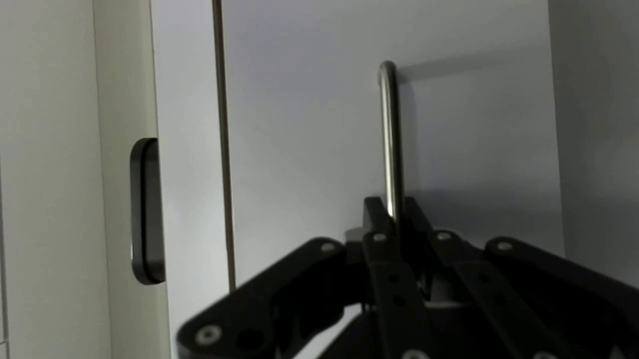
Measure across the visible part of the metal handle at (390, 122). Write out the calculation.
Physical span: about 7.9 cm
Endpoints: (386, 61), (397, 224)
Span in pixels = sqrt((397 - 386)^2 + (224 - 61)^2) = 163 px
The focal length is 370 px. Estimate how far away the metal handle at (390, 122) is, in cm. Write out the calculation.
Depth = focal length * physical span / span in pixels = 370 * 7.9 / 163 = 17.9 cm
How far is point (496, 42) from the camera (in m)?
0.173
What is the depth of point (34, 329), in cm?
63.3
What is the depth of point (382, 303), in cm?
8.7
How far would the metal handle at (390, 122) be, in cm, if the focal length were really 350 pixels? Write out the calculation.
Depth = focal length * physical span / span in pixels = 350 * 7.9 / 163 = 17.0 cm
